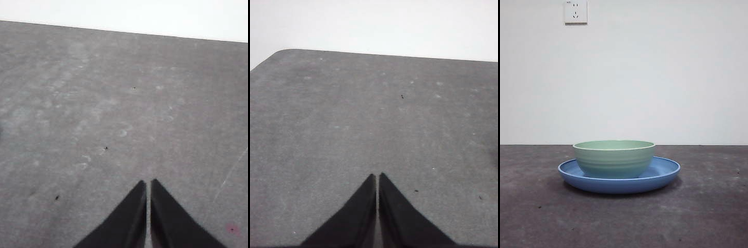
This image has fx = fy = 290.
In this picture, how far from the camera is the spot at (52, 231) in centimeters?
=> It's 24.4 cm away.
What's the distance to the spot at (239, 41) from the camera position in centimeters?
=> It's about 66.6 cm away.
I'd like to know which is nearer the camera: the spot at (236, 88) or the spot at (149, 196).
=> The spot at (149, 196) is in front.
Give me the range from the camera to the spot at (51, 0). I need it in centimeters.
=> Close to 71.1 cm.
